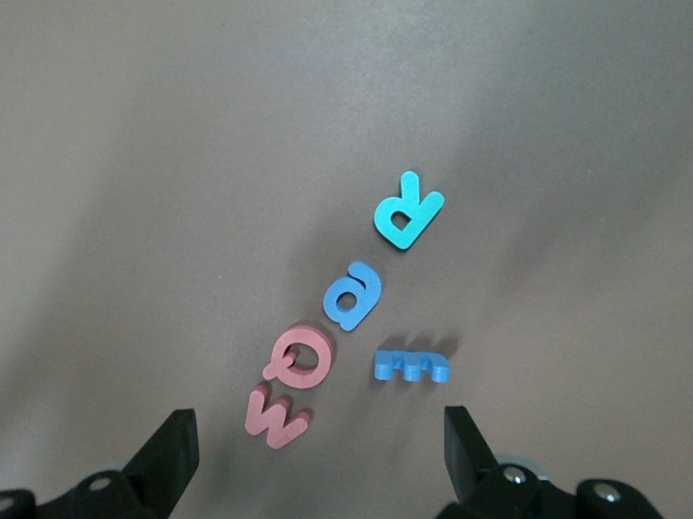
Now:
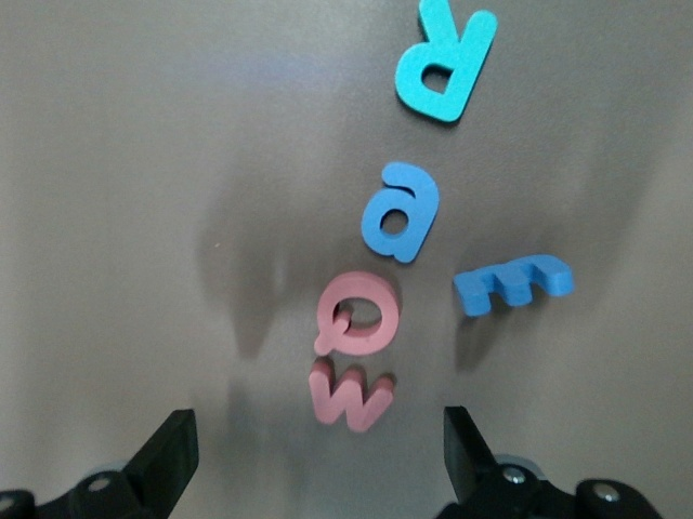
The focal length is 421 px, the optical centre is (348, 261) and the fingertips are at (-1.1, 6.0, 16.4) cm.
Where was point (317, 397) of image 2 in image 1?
[251, 411]
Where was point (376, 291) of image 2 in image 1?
[319, 344]
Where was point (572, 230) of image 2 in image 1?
[461, 343]
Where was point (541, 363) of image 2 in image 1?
[419, 433]
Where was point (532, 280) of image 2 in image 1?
[425, 369]
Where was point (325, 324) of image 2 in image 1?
[276, 357]
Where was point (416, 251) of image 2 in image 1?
[355, 325]
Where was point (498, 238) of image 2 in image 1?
[412, 333]
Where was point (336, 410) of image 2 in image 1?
[261, 425]
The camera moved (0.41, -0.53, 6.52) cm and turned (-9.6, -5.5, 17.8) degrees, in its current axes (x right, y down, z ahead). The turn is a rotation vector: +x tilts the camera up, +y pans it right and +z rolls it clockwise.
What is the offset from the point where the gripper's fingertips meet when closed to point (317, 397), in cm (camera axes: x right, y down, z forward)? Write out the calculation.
Match in image 1: (251, 411)
Lens distortion: small
With the camera's turn undone = (251, 411) rotated by (9.6, 5.5, -17.8) degrees = (332, 350)
Parallax in y = 350 − 397 = -47 px
Pixels from centre = 350 − 261 = 89 px
Depth = (focal length × move down − pixels from centre × move ahead) / parallax = (421 × (-0.53) − 89 × 6.52) / (-47) = (-223.13 − 580.28) / (-47) = -803.41 / (-47) = 17.1 cm
Right of the camera = (x − centre x) × depth / focal length = (317 − 348) × 17.1 / 421 = -1.3 cm
Down from the camera = (y − centre y) × depth / focal length = (397 − 261) × 17.1 / 421 = 5.5 cm
Offset = (right, down, depth) − fingertips = (-1.3, 5.5, 17.1) − (-1.1, 6.0, 16.4) = (-0.2, -0.5, 0.7) cm
If I closed now, would that point be between the fingertips? maybe
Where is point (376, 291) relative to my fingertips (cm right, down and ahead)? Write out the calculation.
Match in image 1: (319, 344)
Lens distortion: small
With the camera's turn undone = (319, 344) rotated by (9.6, 5.5, -17.8) degrees = (375, 272)
Parallax in y = 272 − 291 = -19 px
Pixels from centre = 272 − 261 = 11 px
Depth = (focal length × move down − pixels from centre × move ahead) / parallax = (421 × (-0.53) − 11 × 6.52) / (-19) = (-223.13 − 71.72) / (-19) = -294.85 / (-19) = 15.5 cm
Right of the camera = (x − centre x) × depth / focal length = (376 − 348) × 15.5 / 421 = 1.0 cm
Down from the camera = (y − centre y) × depth / focal length = (291 − 261) × 15.5 / 421 = 1.1 cm
Offset = (right, down, depth) − fingertips = (1.0, 1.1, 15.5) − (-1.1, 6.0, 16.4) = (2.1, -4.9, -0.9) cm
If I closed now, would that point be between the fingertips? no
